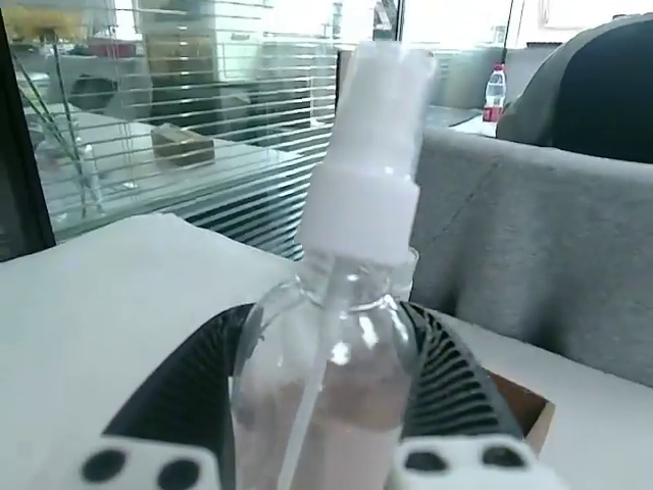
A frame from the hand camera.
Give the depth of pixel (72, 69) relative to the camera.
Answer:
about 73.0 cm
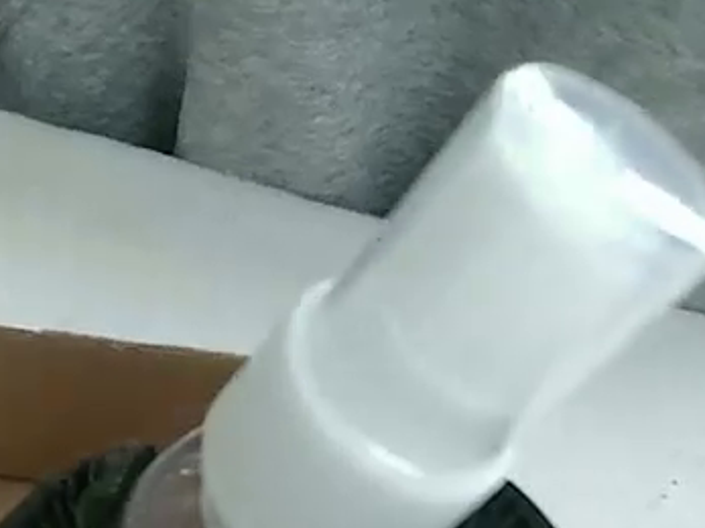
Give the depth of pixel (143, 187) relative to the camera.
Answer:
about 32.7 cm
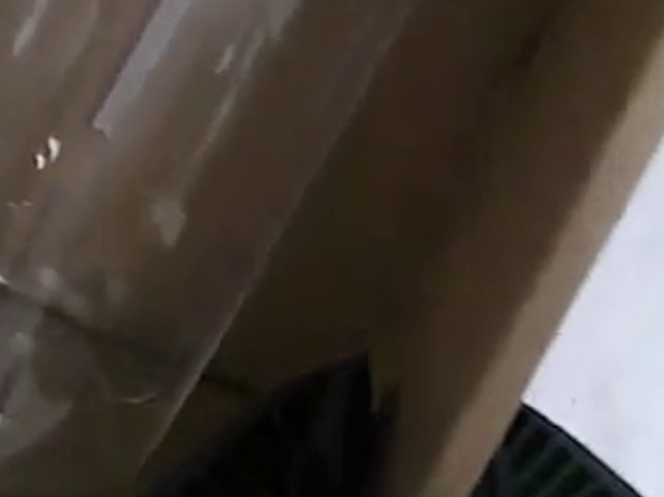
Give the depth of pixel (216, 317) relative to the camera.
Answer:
about 15.6 cm
